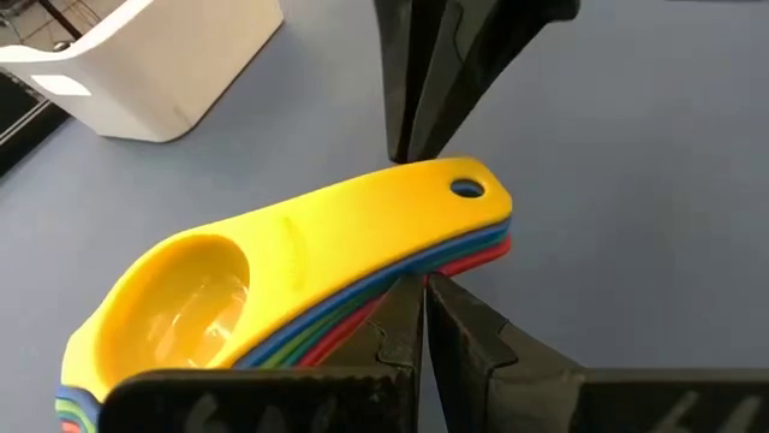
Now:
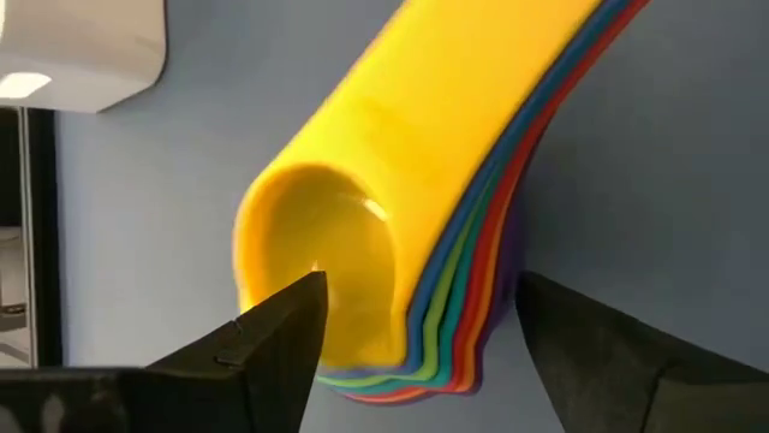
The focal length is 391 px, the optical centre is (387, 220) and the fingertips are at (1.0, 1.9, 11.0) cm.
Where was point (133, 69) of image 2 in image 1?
[155, 124]
